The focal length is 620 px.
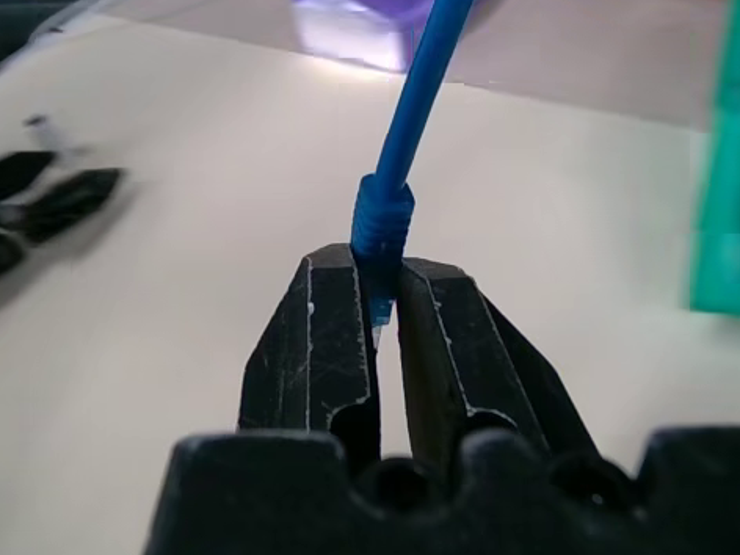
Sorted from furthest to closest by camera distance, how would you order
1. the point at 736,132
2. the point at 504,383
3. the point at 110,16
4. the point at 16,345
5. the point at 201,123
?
the point at 110,16 > the point at 201,123 > the point at 16,345 > the point at 736,132 > the point at 504,383

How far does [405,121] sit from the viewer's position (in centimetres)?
9.0

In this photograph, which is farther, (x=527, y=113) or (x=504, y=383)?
(x=527, y=113)

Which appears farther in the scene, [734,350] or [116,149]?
[116,149]

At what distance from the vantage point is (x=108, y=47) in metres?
0.567

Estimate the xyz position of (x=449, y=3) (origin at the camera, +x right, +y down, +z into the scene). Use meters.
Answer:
(0.011, -0.037, 0.083)

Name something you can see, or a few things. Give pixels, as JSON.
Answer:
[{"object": "blue cable", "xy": [431, 47]}]

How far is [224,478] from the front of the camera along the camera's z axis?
0.181ft

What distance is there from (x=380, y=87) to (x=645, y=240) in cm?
20.3

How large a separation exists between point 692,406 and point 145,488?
0.199m

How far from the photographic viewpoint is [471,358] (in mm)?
75

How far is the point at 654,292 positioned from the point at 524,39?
8.46 inches

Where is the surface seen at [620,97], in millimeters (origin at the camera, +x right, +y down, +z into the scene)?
(130, -94, 327)

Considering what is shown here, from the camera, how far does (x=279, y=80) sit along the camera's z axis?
17.21 inches

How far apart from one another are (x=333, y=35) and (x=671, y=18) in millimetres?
203

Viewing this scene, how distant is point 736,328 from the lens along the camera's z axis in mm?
227

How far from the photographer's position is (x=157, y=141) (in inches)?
16.61

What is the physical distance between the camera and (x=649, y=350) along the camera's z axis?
22.9 centimetres
